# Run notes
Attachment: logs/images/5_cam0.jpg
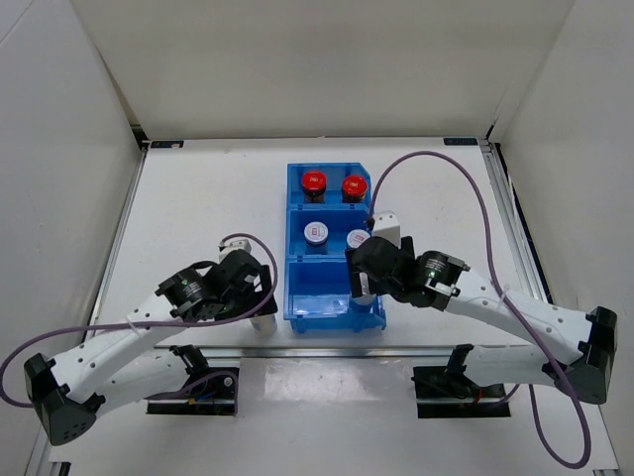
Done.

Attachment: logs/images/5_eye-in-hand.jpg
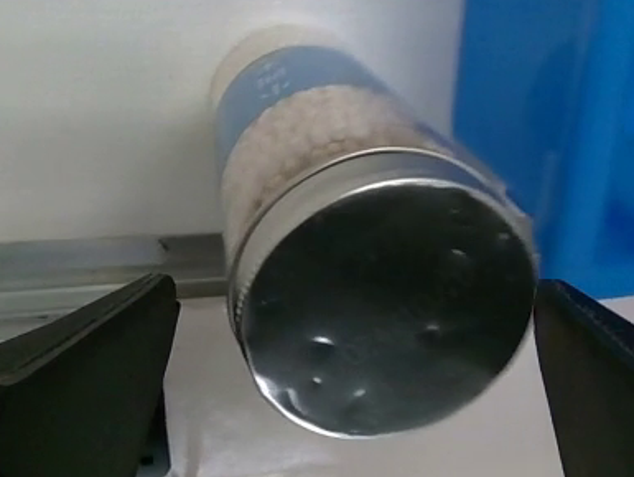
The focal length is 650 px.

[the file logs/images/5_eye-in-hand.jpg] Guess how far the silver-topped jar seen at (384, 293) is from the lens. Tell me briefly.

That's 11.9 cm.

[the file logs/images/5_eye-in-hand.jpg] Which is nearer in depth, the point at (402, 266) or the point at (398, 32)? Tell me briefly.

The point at (402, 266) is nearer the lens.

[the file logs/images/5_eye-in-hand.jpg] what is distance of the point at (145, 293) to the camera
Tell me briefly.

Roughly 13.7 cm.

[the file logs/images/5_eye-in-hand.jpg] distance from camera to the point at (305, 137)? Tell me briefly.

Maybe 13.3 cm.

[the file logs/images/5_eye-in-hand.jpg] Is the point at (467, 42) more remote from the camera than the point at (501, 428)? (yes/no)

no

